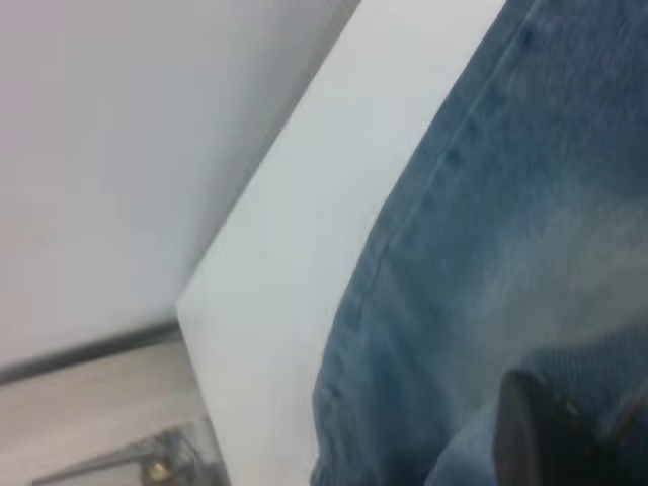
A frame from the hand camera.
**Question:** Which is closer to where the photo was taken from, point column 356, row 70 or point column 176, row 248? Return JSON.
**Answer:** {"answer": "point column 356, row 70"}

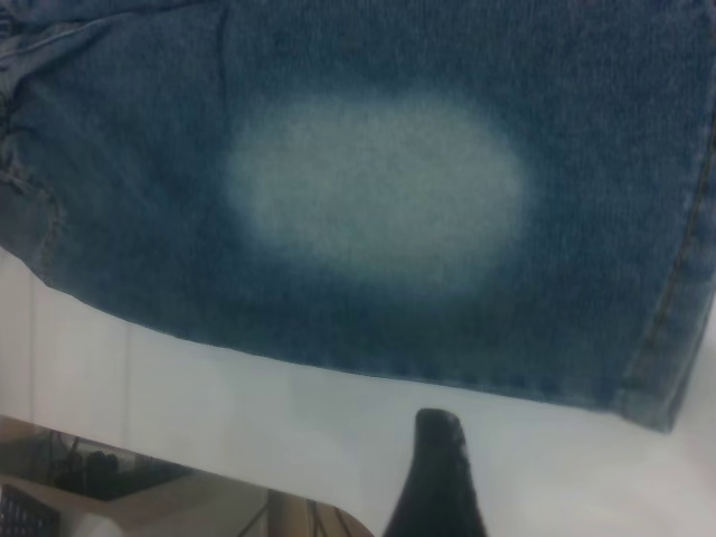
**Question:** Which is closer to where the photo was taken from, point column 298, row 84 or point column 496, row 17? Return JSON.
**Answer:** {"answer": "point column 496, row 17"}

